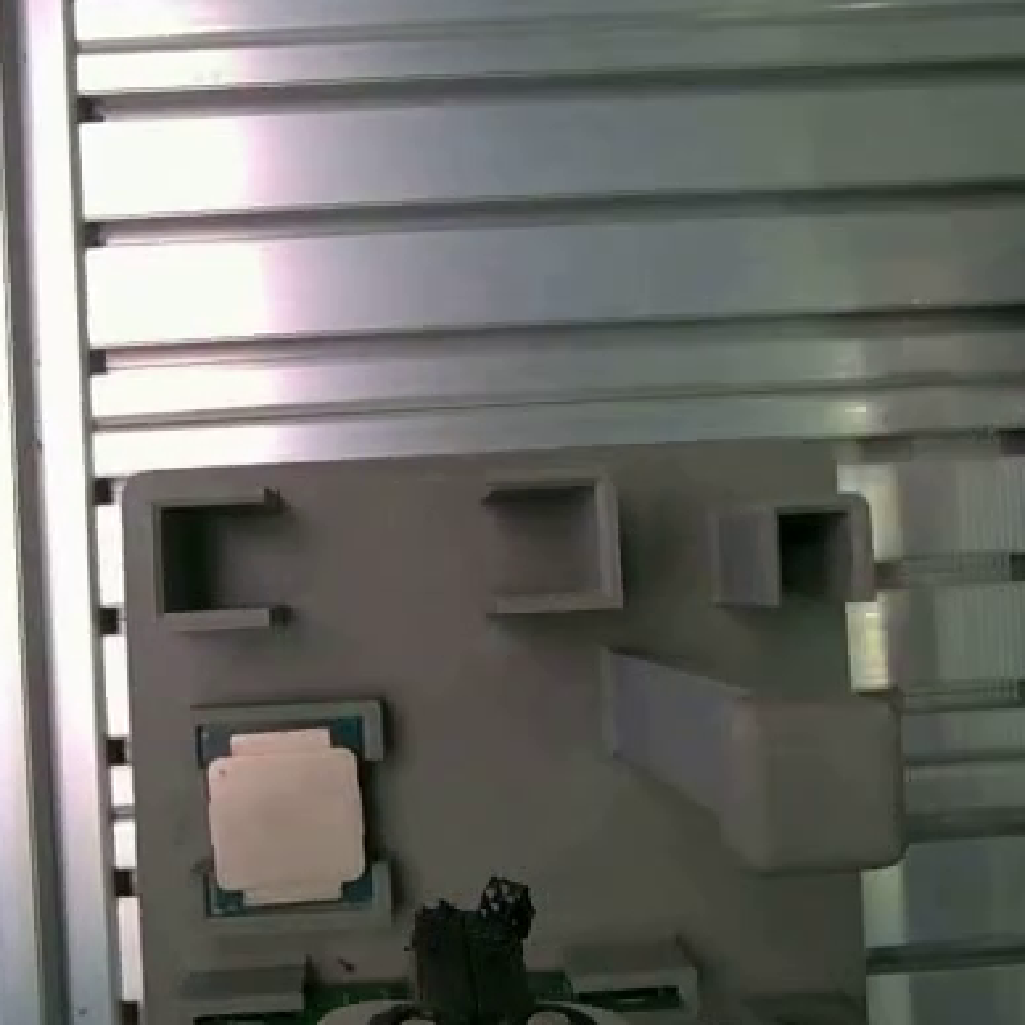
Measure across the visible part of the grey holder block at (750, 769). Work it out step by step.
True size: about 2.7 cm
Endpoints: (736, 848), (764, 697)
Size in the image = sqrt((764 - 736)^2 + (848 - 697)^2) = 154 px
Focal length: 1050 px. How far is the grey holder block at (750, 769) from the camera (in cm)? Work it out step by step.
Depth = focal length * true size / size in the image = 1050 * 2.7 / 154 = 18.4 cm
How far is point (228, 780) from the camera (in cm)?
29.8
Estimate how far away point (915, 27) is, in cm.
33.1
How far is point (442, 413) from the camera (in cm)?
32.5
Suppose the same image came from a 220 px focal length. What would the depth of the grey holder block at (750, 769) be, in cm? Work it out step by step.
Depth = focal length * true size / size in the image = 220 * 2.7 / 154 = 3.9 cm
